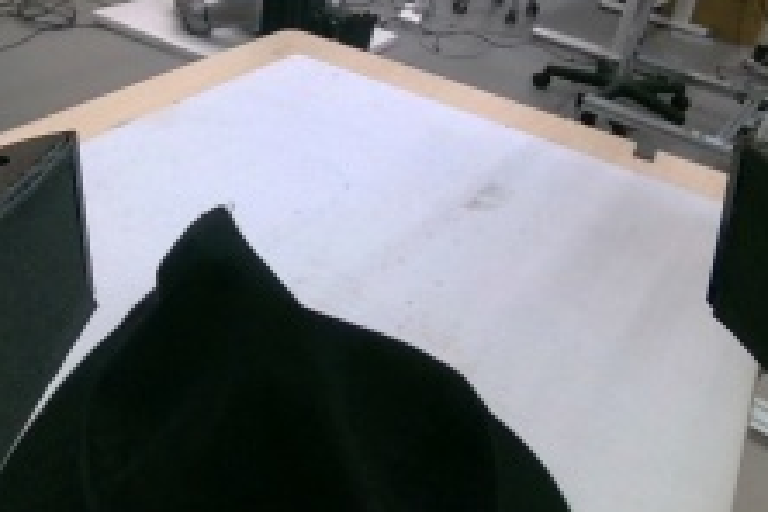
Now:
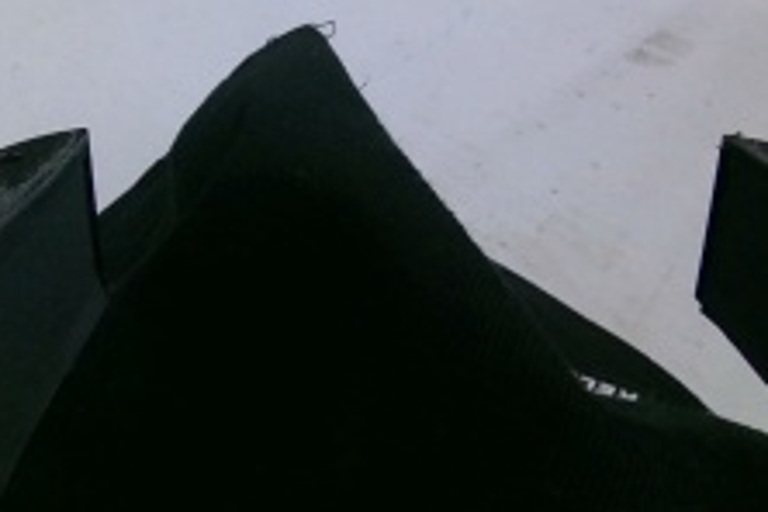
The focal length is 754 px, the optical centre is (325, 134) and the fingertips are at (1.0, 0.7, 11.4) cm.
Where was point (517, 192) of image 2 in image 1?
[383, 305]
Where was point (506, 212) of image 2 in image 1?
[376, 319]
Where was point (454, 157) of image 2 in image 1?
[338, 286]
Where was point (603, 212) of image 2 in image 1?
[444, 313]
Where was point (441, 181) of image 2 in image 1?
[329, 303]
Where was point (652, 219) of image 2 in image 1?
[477, 314]
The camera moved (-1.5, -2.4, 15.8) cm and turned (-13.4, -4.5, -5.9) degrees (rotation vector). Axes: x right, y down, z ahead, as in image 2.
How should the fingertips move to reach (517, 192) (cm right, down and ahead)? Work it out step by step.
In image 1: (383, 305)
Lens distortion: small
Without the rotation = (383, 305) rotated by (13.4, 4.5, 5.9) degrees = (432, 135)
Shift in x = 432 - 517 = -85 px
Pixels from centre = 432 - 325 = 107 px
Depth = (focal length × move right - pixels from centre × move ahead) / shift = (754 × (-1.5) - 107 × 15.8) / (-85) = (-1131 - 1690.6) / (-85) = -2821.6 / (-85) = 33.2 cm
Right of the camera = (x - centre x) × depth / focal length = (517 - 325) × 33.2 / 754 = 8.5 cm
Down from the camera = (y - centre y) × depth / focal length = (192 - 134) × 33.2 / 754 = 2.6 cm
From the fingertips = (right, down, depth) - fingertips = (8.5, 2.6, 33.2) - (1.0, 0.7, 11.4) = (7.5, 1.9, 21.8) cm
Between the fingers? no
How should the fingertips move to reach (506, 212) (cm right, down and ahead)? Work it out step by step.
In image 1: (376, 319)
Lens distortion: small
Without the rotation = (376, 319) rotated by (13.4, 4.5, 5.9) degrees = (424, 147)
Shift in x = 424 - 506 = -82 px
Pixels from centre = 424 - 325 = 99 px
Depth = (focal length × move right - pixels from centre × move ahead) / shift = (754 × (-1.5) - 99 × 15.8) / (-82) = (-1131 - 1564.2) / (-82) = -2695.2 / (-82) = 32.9 cm
Right of the camera = (x - centre x) × depth / focal length = (506 - 325) × 32.9 / 754 = 7.9 cm
Down from the camera = (y - centre y) × depth / focal length = (212 - 134) × 32.9 / 754 = 3.4 cm
From the fingertips = (right, down, depth) - fingertips = (7.9, 3.4, 32.9) - (1.0, 0.7, 11.4) = (6.9, 2.7, 21.5) cm
Between the fingers? no
